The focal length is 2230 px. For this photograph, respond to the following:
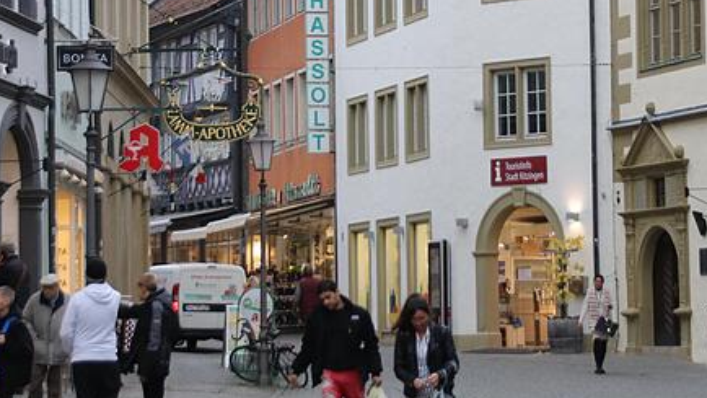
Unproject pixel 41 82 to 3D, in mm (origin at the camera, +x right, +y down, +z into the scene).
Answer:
(-5002, -1868, 35780)

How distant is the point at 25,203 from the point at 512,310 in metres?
15.1

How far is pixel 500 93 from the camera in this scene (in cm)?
4626

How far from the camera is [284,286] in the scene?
2393 inches

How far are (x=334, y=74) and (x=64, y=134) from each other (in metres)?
16.0

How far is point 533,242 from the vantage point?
155 feet

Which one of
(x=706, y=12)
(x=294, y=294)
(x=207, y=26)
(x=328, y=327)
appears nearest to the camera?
(x=328, y=327)

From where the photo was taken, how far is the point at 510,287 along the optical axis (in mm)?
47536

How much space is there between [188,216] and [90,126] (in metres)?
50.0

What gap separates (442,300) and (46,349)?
2401cm

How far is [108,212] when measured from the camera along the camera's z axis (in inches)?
1864

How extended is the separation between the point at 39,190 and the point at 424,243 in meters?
15.0

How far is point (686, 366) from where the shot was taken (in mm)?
37302

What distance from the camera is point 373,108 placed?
170ft

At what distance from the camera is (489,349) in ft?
151

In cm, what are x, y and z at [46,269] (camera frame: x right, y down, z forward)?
(-501, 116, 3644)

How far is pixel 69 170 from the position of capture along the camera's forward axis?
39298 millimetres

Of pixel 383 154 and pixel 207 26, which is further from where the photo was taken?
pixel 207 26

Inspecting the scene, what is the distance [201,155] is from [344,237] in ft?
70.2

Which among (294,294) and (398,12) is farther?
(294,294)

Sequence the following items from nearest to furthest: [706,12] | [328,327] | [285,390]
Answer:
[328,327]
[285,390]
[706,12]

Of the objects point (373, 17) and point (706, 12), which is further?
point (373, 17)

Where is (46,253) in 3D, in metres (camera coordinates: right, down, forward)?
(-5.03, 0.89, 36.57)
